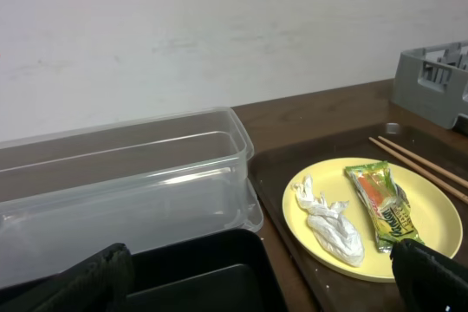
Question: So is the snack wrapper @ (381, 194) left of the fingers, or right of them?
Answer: right

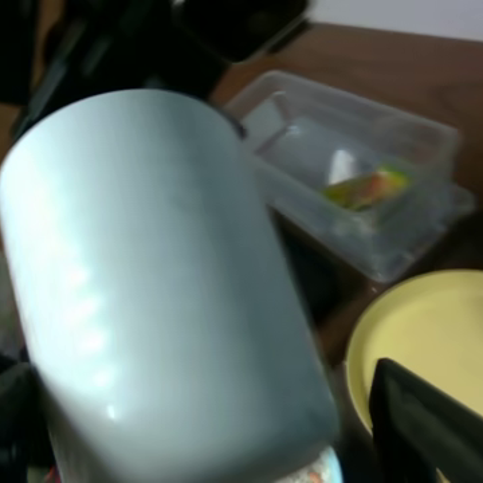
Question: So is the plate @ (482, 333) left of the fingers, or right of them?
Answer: right

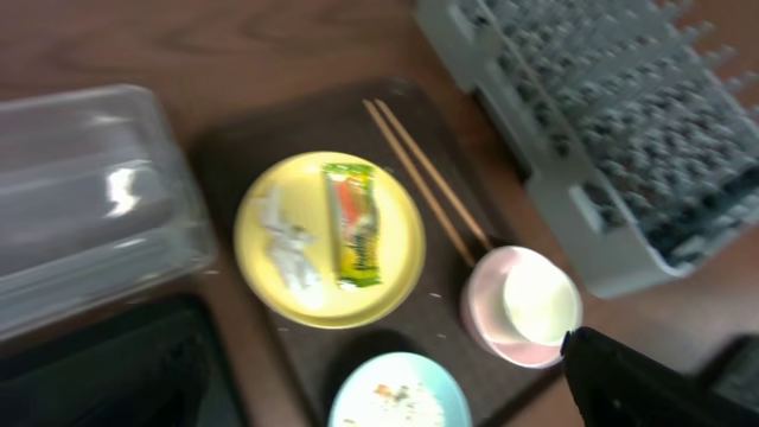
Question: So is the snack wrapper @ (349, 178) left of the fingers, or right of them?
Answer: left

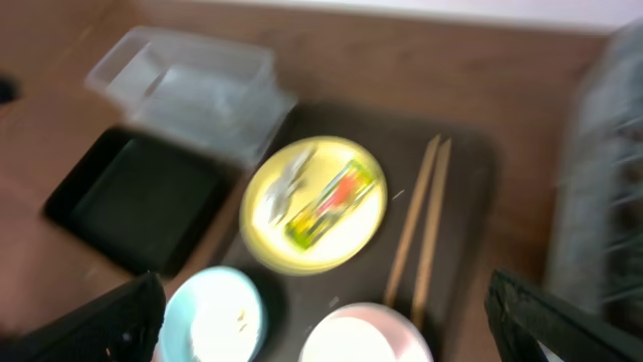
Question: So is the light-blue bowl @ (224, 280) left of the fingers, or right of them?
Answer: left

